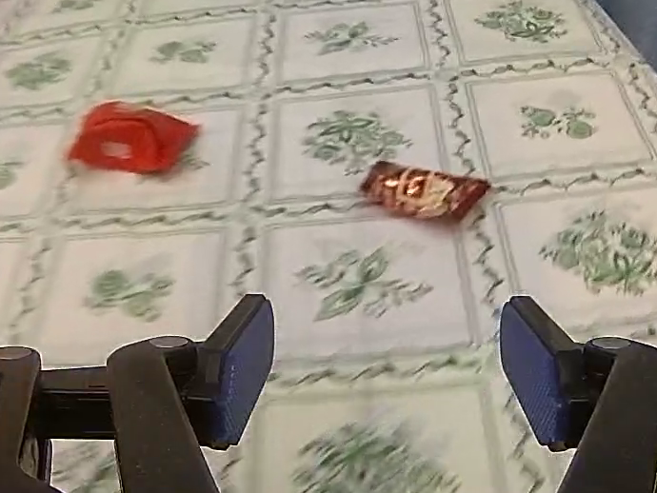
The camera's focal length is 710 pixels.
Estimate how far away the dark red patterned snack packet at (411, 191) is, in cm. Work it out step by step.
True size ≈ 4.9 cm
Edges: (363, 183), (477, 203)
Size in pixels = √((477 - 363)² + (203 - 183)²) = 116 px
Depth = focal length × true size / size in pixels = 710 × 4.9 / 116 = 30.0 cm
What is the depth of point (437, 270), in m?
0.284
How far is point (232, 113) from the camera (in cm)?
37.0
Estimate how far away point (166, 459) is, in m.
0.066
